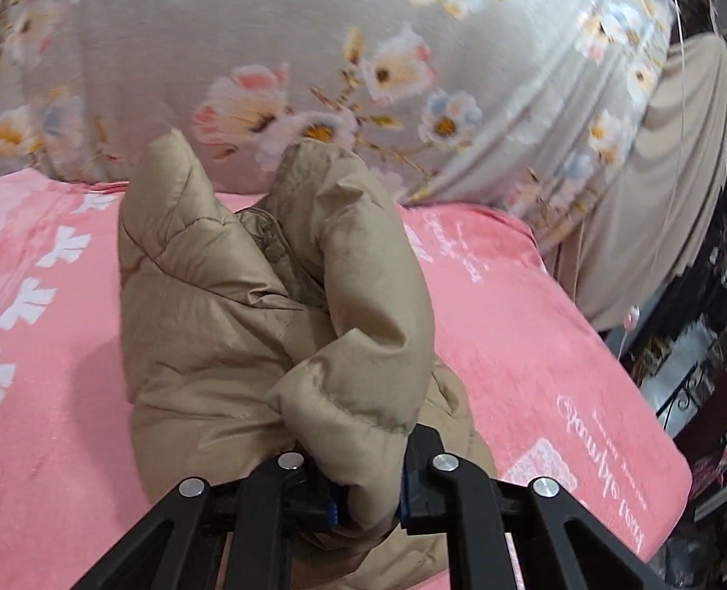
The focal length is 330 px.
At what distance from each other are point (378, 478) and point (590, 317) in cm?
123.6

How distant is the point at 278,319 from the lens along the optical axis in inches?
4.83

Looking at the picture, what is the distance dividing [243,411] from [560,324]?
702mm

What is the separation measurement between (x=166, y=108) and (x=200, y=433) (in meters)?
0.62

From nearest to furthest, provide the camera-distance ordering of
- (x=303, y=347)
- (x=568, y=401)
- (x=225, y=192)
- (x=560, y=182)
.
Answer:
(x=303, y=347) → (x=568, y=401) → (x=225, y=192) → (x=560, y=182)

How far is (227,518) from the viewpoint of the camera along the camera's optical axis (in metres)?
0.06

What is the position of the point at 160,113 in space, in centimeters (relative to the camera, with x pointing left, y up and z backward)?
(38.4, 35.2, -46.7)

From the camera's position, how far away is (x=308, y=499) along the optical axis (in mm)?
67

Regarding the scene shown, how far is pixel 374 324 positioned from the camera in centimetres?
8.7

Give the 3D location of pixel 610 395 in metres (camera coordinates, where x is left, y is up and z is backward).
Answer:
(-0.475, -0.186, -0.477)

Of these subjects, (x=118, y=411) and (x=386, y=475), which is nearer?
(x=386, y=475)

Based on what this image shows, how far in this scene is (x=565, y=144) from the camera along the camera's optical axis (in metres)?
0.72

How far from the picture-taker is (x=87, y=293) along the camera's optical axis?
0.35 metres

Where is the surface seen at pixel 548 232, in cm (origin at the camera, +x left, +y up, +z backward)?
(-56.3, 19.9, -87.9)

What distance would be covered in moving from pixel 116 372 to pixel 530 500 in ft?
1.15

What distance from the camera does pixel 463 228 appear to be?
2.739 feet

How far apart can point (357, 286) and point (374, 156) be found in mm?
721

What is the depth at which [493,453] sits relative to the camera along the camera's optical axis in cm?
33.5

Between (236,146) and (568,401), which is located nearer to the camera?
(568,401)

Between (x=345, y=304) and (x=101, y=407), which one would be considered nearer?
(x=345, y=304)

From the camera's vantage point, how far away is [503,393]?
16.45 inches

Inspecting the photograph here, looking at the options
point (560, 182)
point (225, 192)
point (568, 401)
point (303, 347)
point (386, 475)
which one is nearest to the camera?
point (386, 475)

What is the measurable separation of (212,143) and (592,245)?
105.9 cm
